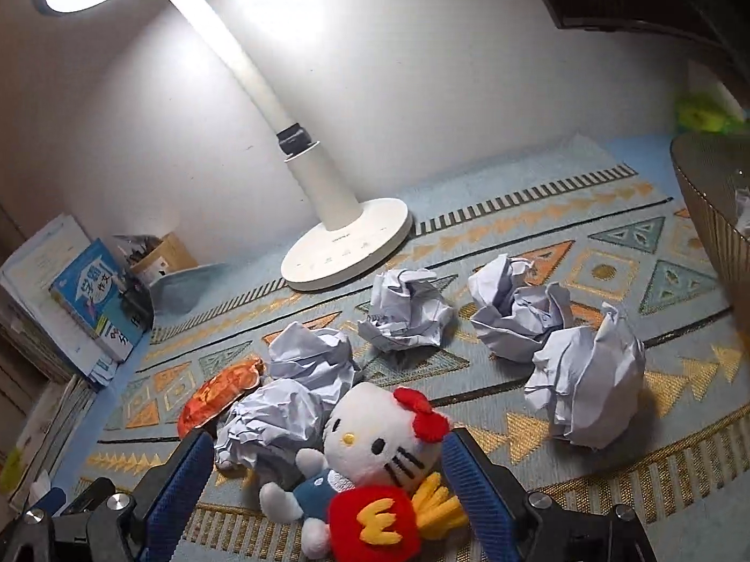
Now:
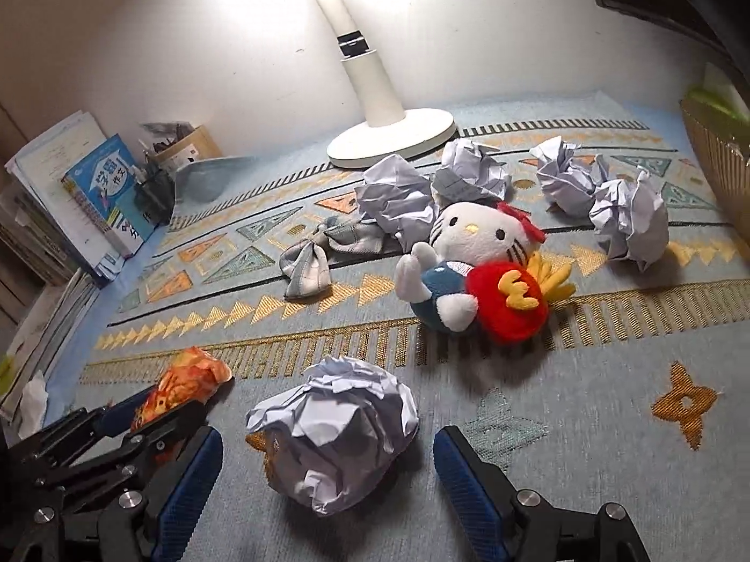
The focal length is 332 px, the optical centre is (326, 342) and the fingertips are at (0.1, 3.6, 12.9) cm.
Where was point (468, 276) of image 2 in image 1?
[334, 500]
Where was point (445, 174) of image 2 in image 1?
[366, 327]
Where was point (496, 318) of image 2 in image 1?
[346, 555]
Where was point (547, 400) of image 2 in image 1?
out of view
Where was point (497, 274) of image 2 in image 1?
[360, 503]
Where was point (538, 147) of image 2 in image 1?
[476, 277]
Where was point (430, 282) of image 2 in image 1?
[304, 499]
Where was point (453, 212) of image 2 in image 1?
[340, 410]
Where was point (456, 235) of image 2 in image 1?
[335, 445]
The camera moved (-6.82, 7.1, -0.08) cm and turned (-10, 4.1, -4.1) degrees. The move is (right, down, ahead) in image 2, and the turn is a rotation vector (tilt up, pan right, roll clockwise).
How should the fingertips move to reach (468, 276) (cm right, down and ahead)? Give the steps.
In image 1: (334, 500)
Lens distortion: small
With the camera's turn undone = (334, 500) rotated by (10, -4.1, 4.1) degrees = (302, 433)
Parallax in x = 302 - 468 = -166 px
Pixels from centre = 302 - 326 = -24 px
Depth = (focal length * move right - pixels from centre * move ahead) / parallax = (332 * (-6.82) - (-24) * (-0.08)) / (-166) = (-2264.24 - 1.92) / (-166) = -2266.16 / (-166) = 13.7 cm
Right of the camera ≈ 6.3 cm
Down from the camera ≈ -2.9 cm
Offset = (right, down, depth) - fingertips = (6.3, -2.9, 13.7) - (0.1, 3.6, 12.9) = (6.2, -6.5, 0.8) cm
Between the fingers? no
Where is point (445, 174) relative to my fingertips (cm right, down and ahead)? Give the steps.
In image 1: (366, 327)
Lens distortion: too large to triangulate
Depth ≈ 19.0 cm
Right of the camera ≈ 7.9 cm
Down from the camera ≈ -11.2 cm
Offset = (right, down, depth) - fingertips = (7.9, -11.2, 19.0) - (0.1, 3.6, 12.9) = (7.8, -14.8, 6.1) cm
Between the fingers? no
